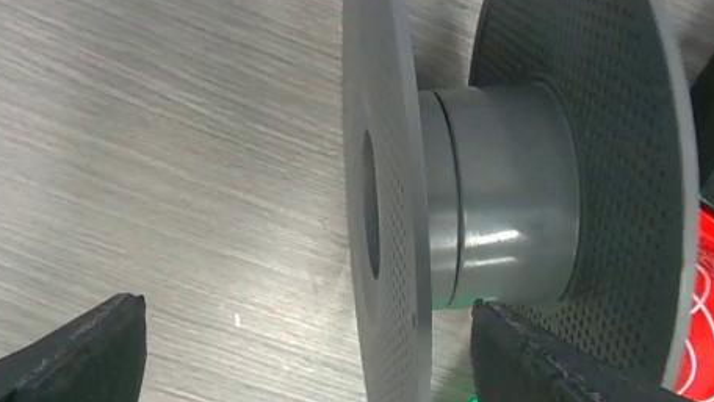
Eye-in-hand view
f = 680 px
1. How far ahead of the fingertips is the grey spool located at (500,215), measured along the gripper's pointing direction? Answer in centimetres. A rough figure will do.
Still 5cm.
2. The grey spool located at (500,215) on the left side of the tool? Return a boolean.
False
